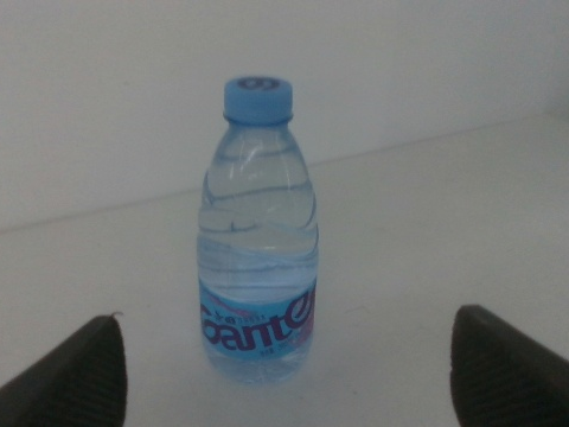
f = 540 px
Estimate how far pixel [334, 230] lies from pixel [148, 307] in the physical scene. No need to be exact. roughly 18 centimetres
Estimate how far pixel [193, 352] lies from pixel [162, 230] in the physical scene. No need to be exact. roughly 16 centimetres
Estimate how far pixel [167, 355] lies from pixel [136, 396] in the physical scene. No need to be exact. roughly 3 centimetres
Out of pixel [334, 230] and pixel [193, 352], which is closer in? pixel [193, 352]
Give the depth of pixel [148, 307] relative to the camera. No need to be exact. roughly 37 centimetres
Can you tell how far pixel [331, 241] is from the camera? No need to be exact. roughly 45 centimetres
